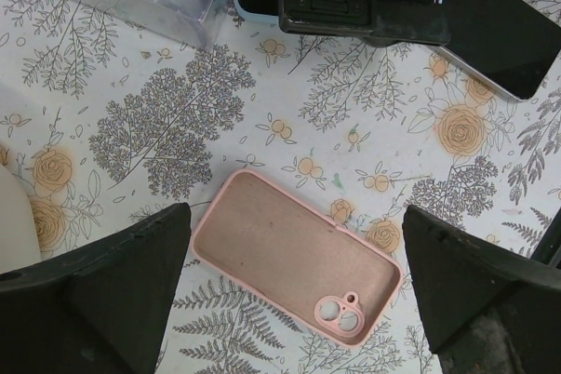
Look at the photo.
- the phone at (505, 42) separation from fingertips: 0.243 metres
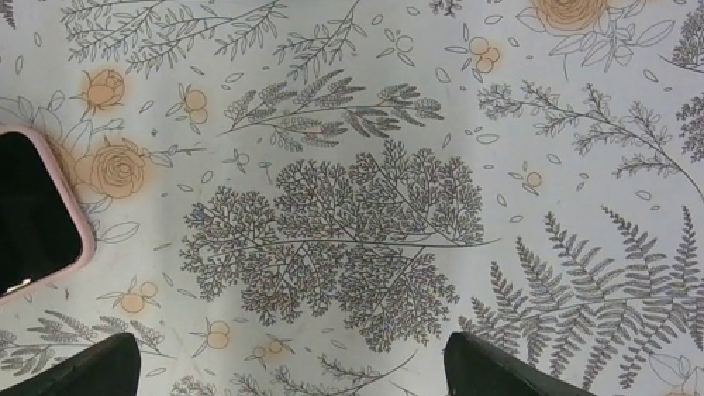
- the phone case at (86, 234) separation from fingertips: 0.165 metres
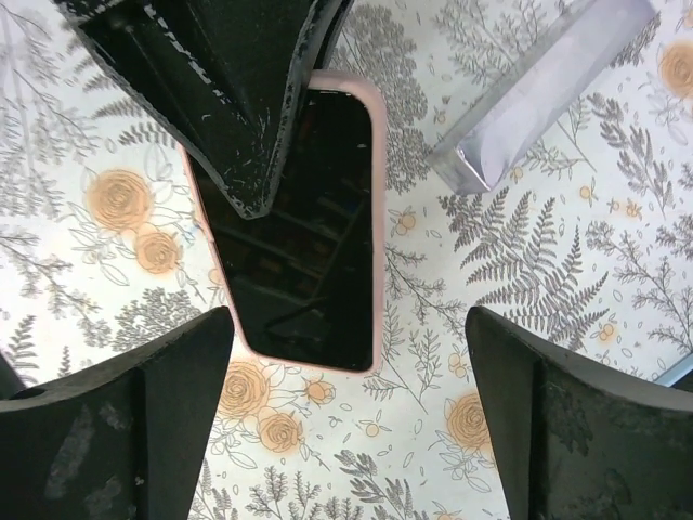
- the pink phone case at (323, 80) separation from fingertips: 0.078 metres
